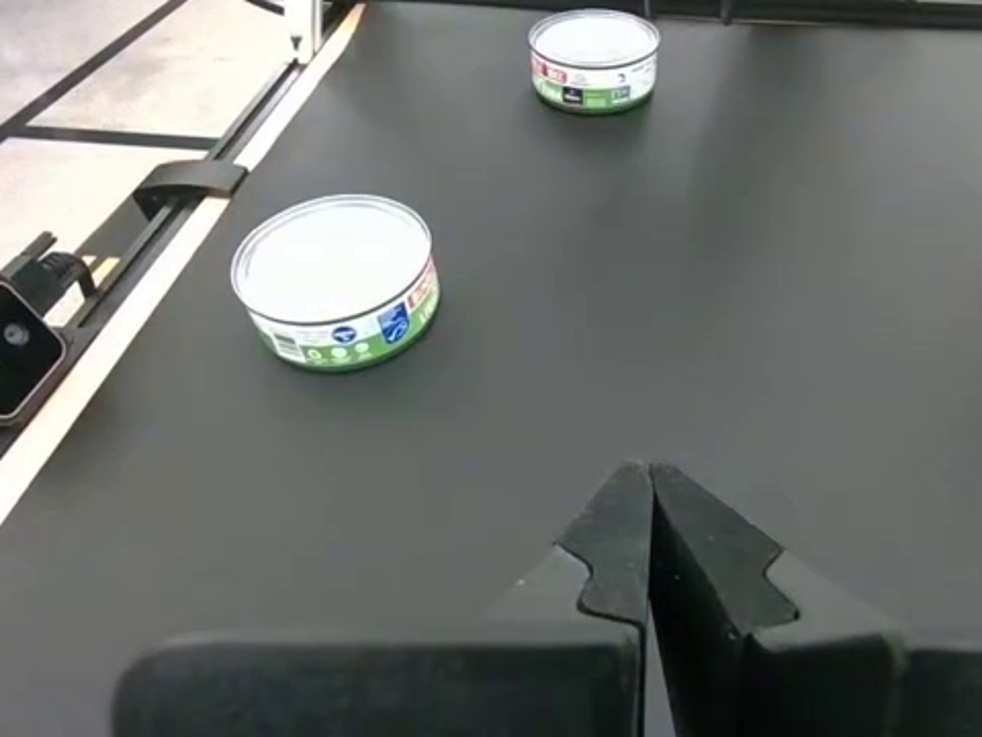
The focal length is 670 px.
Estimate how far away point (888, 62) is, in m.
0.484
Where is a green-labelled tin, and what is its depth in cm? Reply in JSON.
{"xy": [332, 267], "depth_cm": 28.6}
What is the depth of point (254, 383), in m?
0.284
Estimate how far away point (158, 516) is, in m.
0.243
